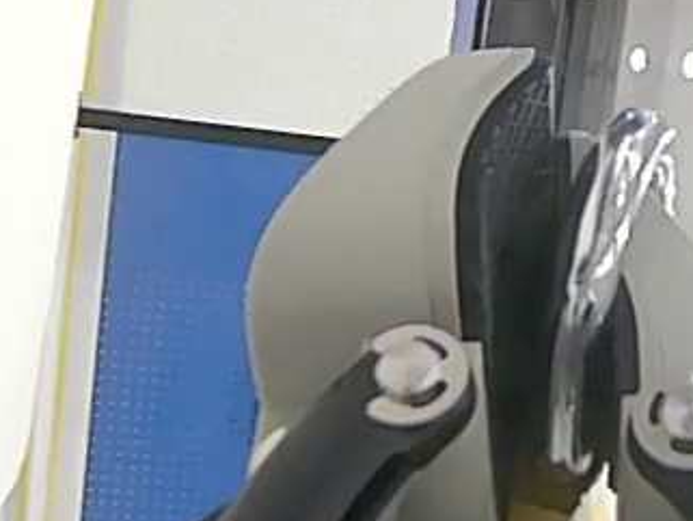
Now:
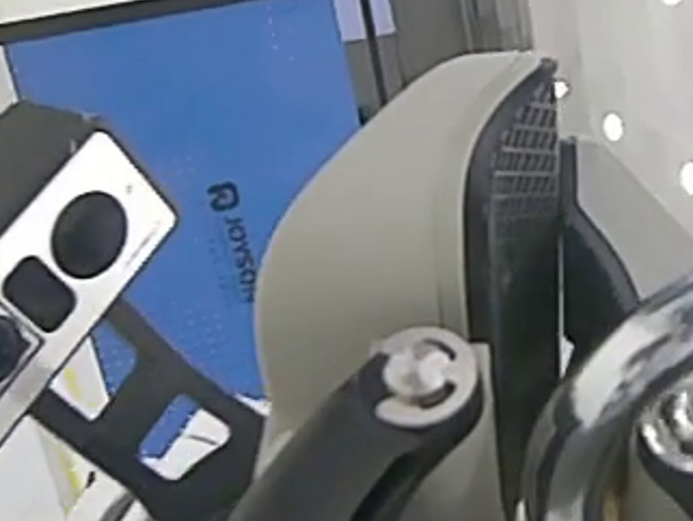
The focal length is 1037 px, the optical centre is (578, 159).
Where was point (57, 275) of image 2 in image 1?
moved
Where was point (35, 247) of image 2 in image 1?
moved
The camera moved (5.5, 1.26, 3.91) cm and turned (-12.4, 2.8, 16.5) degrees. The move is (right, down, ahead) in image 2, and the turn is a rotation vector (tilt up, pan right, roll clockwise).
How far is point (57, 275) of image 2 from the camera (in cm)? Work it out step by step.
Match in image 1: it moved, so can't triangulate
Depth ≈ 20.8 cm
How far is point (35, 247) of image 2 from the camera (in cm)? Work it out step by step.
Match in image 1: it moved, so can't triangulate
Depth ≈ 20.4 cm
